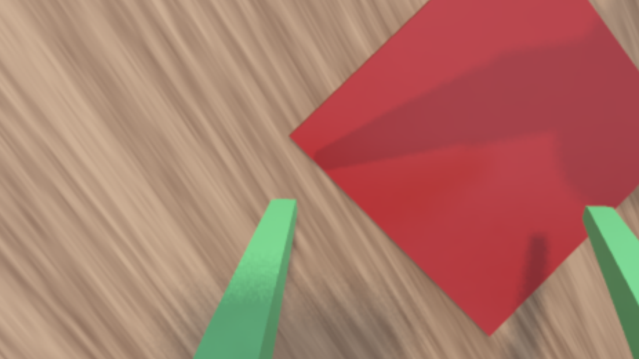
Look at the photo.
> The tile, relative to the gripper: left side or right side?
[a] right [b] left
[a]
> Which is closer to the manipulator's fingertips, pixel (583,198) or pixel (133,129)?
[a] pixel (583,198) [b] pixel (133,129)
[a]
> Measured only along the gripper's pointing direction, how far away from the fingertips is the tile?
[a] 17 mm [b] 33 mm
[b]
